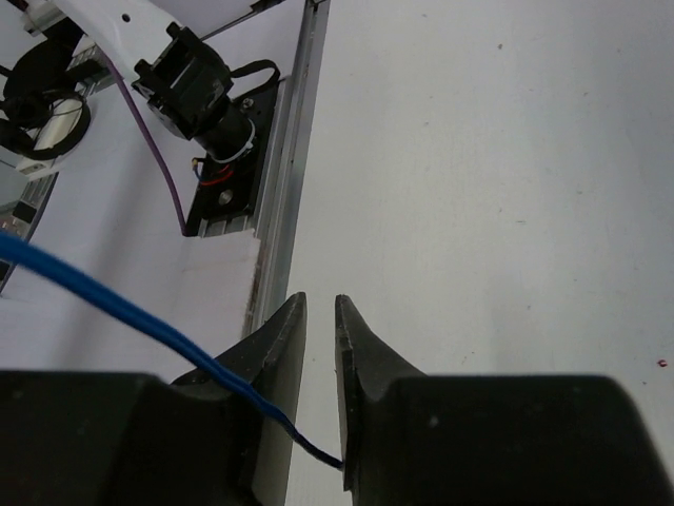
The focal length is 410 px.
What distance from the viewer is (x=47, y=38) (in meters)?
1.21

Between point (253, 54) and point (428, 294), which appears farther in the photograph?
point (253, 54)

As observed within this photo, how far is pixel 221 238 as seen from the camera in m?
0.46

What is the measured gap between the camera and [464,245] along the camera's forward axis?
31.9cm

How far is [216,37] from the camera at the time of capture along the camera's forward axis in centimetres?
69.8

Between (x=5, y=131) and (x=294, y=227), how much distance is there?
27.01 inches

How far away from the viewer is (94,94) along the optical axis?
2.764 feet

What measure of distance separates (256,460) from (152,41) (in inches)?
16.41

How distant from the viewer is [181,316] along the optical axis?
428mm

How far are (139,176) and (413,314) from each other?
0.49 meters

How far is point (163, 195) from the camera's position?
55.3cm

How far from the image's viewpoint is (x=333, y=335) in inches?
13.24

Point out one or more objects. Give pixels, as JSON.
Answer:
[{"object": "blue cable", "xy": [136, 317]}]

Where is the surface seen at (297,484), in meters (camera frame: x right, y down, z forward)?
(-0.029, 0.161, 0.293)

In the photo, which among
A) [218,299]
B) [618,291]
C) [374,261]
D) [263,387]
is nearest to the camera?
[263,387]

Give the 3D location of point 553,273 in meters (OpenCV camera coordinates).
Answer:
(0.147, 0.010, 0.279)

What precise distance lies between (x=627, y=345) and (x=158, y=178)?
1.858 ft

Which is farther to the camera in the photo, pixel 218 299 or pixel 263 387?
pixel 218 299
